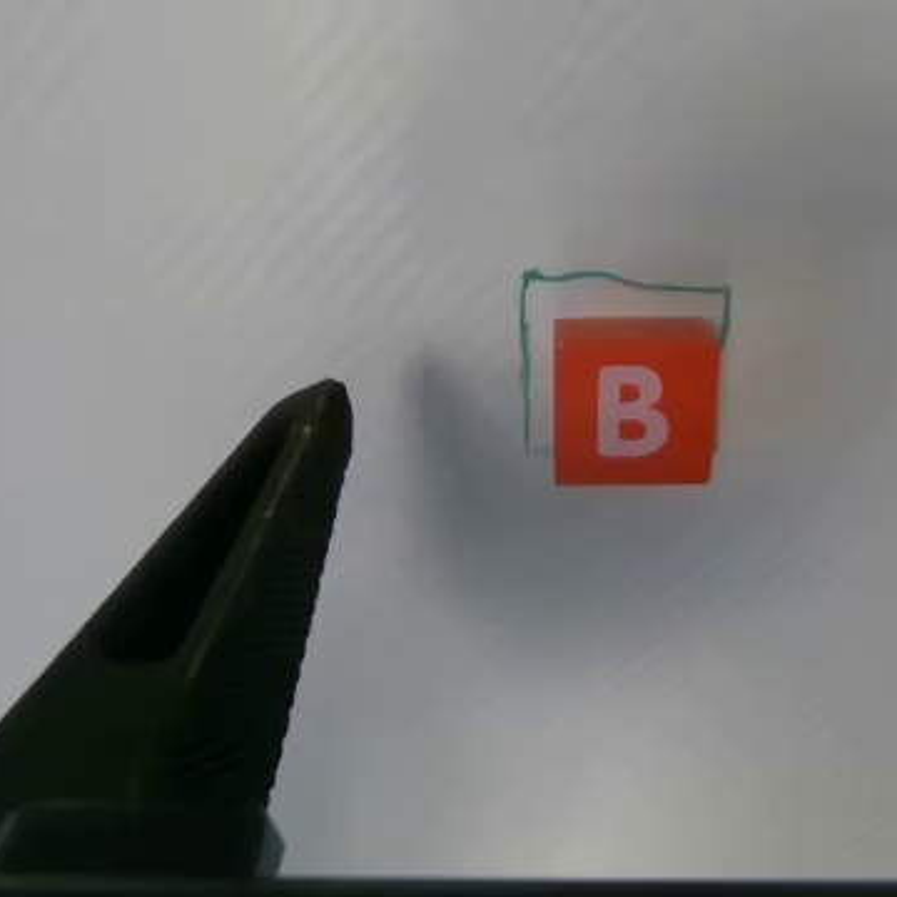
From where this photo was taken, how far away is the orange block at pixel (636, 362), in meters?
Roughly 0.14 meters
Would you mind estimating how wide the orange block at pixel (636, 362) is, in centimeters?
Roughly 3 centimeters
